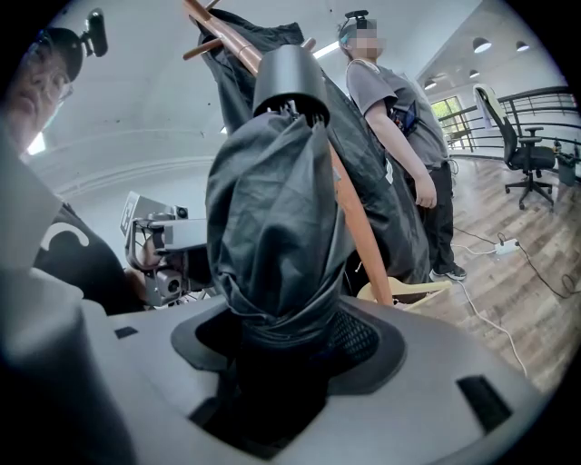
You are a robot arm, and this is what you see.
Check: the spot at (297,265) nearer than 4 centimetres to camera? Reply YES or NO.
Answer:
NO
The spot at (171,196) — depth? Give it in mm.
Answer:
2458 millimetres
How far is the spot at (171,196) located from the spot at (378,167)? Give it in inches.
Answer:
144.8 inches
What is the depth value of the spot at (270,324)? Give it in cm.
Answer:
7.3 centimetres
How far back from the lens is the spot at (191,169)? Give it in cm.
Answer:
273.7 centimetres
